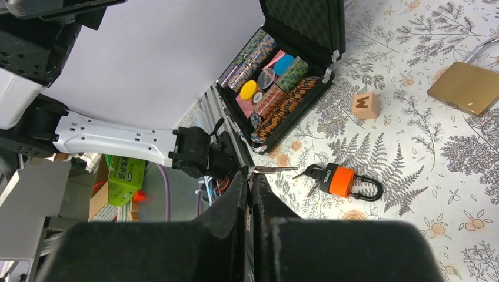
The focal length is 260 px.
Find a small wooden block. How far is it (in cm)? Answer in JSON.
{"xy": [366, 101], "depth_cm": 37.8}
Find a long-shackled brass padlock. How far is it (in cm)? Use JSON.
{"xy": [465, 88], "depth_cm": 30.7}
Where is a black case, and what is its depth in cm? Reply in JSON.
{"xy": [303, 24], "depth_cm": 49.1}
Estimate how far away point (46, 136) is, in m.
0.402
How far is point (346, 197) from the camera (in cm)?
36.8
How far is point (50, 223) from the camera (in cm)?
189.5
